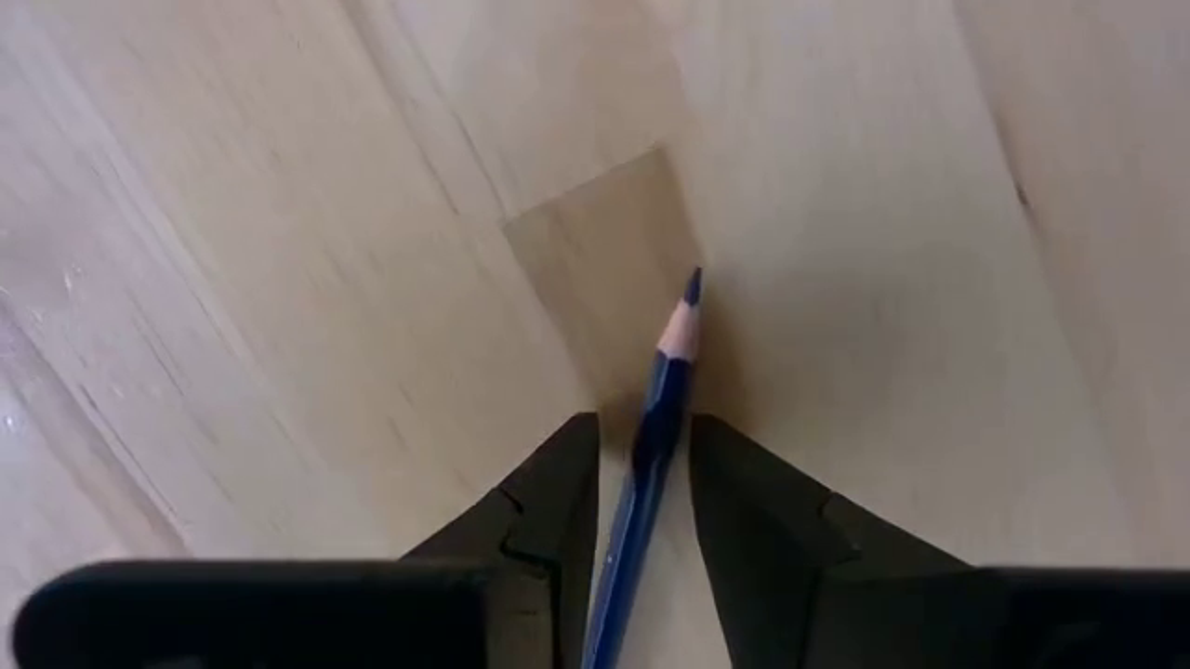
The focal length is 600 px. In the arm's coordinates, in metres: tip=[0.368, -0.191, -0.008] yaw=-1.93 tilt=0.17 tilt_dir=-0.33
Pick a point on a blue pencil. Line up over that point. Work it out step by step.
Blue pencil: at (655, 402)
Where the gripper would land: (654, 444)
Error right in the picture: about -0.001 m
Error up in the picture: about 0.007 m
Picture right, in the arm's axes = (cos(yaw), sin(yaw)) = (cos(-1.93), sin(-1.93)) = (-0.352, -0.936)
Picture up, in the arm's axes = (-sin(yaw), cos(yaw)) = (0.936, -0.352)
Move = error right * picture right + error up * picture up = -0.001 * (-0.352, -0.936) + 0.007 * (0.936, -0.352) = (0.007, -0.002) m
New position = tip + move = (0.368, -0.191) + (0.007, -0.002) = (0.375, -0.193) m
Distance to move = sqrt(0.007^2 + (-0.002)^2) = 0.007 m
Already lined up (within 0.02 m)? 0.007 < 0.02, so yes
